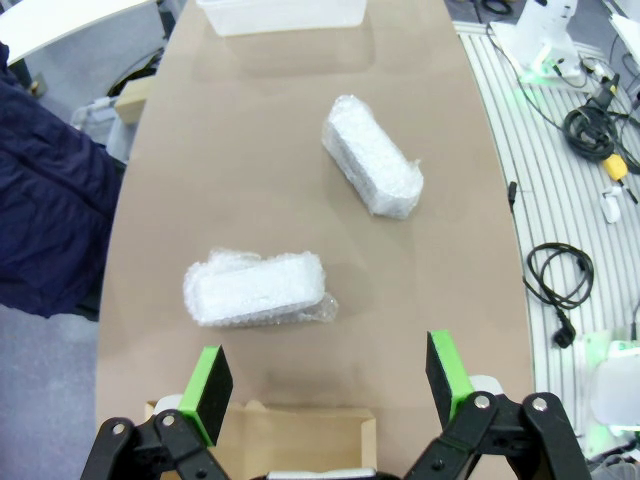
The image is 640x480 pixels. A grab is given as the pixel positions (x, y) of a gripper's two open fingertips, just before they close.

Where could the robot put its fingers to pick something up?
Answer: [[252, 253], [262, 327]]

